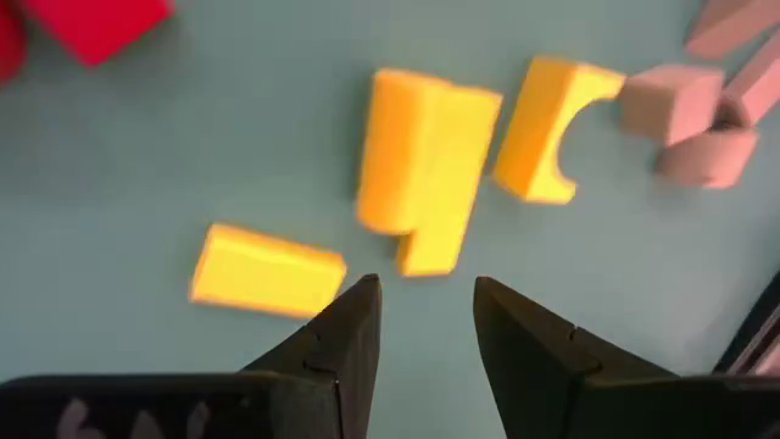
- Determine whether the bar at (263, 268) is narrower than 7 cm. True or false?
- true
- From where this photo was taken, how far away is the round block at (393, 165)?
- about 14.9 cm
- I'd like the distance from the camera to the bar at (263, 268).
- about 16.7 cm
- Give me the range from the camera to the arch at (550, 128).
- about 16.6 cm
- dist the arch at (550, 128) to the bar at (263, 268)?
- about 13.5 cm
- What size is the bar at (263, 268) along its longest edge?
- about 6.2 cm
